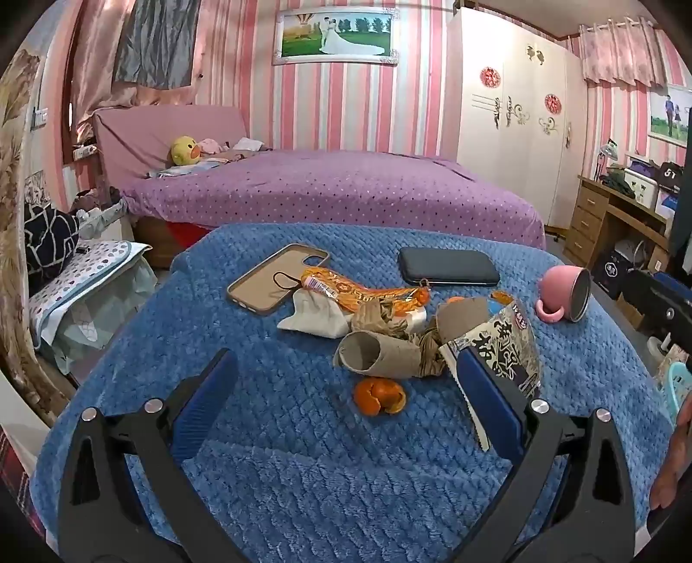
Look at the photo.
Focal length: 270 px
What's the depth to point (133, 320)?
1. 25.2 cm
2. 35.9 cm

1

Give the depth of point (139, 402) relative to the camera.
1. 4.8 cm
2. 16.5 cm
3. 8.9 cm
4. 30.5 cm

2

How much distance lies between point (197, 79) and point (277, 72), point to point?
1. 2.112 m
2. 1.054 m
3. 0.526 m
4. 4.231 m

2

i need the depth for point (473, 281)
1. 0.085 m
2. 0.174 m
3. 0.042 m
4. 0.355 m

4

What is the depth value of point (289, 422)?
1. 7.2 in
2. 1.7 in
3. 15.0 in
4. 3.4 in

1

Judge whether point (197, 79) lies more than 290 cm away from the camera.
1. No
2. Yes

1

